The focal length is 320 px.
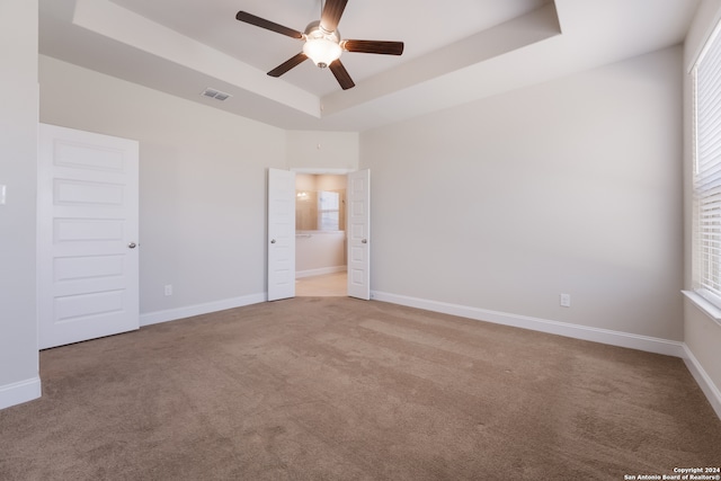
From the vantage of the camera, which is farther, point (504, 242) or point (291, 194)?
point (291, 194)

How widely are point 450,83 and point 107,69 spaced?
3657 millimetres

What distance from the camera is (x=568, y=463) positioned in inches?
59.3

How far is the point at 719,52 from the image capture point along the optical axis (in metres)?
2.02

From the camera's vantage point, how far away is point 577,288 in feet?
10.8

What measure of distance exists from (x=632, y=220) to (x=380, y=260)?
3.12 metres

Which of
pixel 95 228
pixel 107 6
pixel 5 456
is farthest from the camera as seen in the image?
pixel 95 228

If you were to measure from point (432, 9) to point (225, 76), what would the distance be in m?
2.29

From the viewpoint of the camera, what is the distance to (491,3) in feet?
8.95

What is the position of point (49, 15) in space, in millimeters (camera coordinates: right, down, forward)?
(-2467, -1784, 2498)

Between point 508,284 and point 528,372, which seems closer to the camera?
point 528,372

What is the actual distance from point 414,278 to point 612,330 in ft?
7.58

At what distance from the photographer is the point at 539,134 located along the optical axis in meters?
3.51

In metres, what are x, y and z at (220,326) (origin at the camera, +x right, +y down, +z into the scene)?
(-1.64, 1.00, 3.68)

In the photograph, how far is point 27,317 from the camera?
2037mm

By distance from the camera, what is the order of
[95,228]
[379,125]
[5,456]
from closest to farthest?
[5,456] < [95,228] < [379,125]

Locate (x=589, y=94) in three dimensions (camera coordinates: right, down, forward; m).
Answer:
(2.32, -1.48, 3.19)

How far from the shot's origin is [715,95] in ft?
6.82

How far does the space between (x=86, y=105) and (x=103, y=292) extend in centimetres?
196

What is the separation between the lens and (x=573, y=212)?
3.30 metres

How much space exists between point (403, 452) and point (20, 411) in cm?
229

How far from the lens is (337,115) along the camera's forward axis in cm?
453
